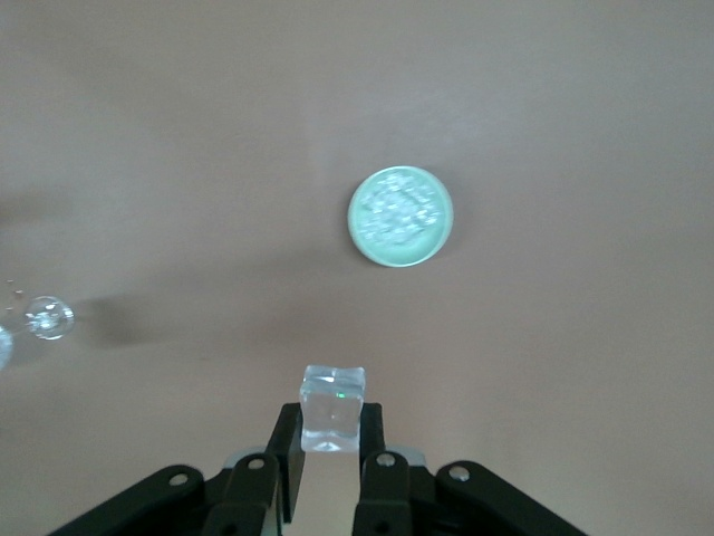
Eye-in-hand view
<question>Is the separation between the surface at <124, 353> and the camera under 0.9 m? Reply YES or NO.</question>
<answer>YES</answer>
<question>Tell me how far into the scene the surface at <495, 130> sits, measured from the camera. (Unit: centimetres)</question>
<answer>Close to 60.5 cm.</answer>
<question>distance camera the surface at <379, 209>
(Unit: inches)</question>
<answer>The depth is 23.7 in.</answer>
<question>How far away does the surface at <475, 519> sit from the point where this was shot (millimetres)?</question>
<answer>Looks like 97 mm.</answer>
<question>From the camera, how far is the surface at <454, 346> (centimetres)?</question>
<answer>That's 67.1 cm.</answer>
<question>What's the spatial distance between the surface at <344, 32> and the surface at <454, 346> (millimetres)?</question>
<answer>I'd say 480 mm.</answer>
